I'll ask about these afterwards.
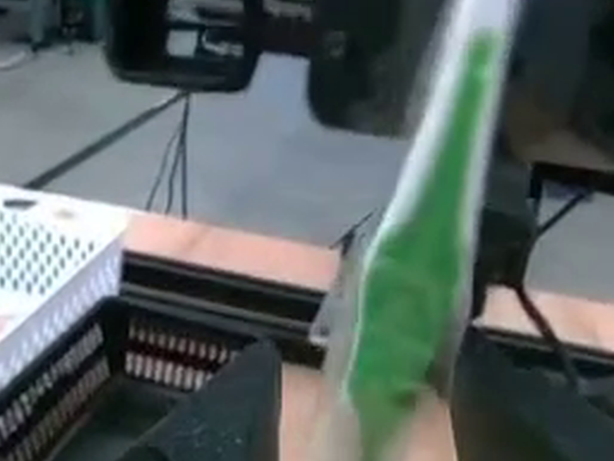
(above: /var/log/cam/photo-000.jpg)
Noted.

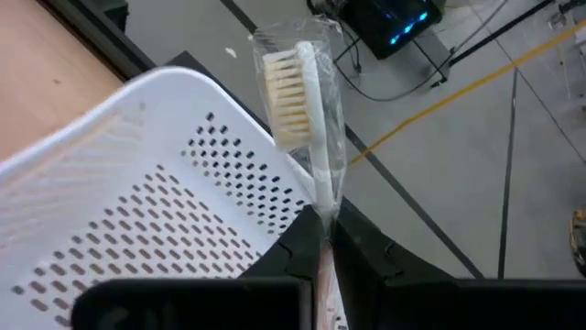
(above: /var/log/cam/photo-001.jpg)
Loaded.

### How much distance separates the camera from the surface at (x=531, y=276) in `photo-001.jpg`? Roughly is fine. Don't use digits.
two hundred twenty-four centimetres

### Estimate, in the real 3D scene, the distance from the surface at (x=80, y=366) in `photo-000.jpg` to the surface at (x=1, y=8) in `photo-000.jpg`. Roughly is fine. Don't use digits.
four hundred fifty-nine centimetres

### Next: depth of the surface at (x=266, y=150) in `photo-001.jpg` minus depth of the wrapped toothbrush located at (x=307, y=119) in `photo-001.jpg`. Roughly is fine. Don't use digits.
eight centimetres

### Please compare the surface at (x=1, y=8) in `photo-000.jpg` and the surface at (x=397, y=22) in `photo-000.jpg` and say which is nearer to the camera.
the surface at (x=397, y=22) in `photo-000.jpg`

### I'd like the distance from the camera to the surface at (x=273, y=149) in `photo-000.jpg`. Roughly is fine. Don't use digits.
three hundred twenty-one centimetres

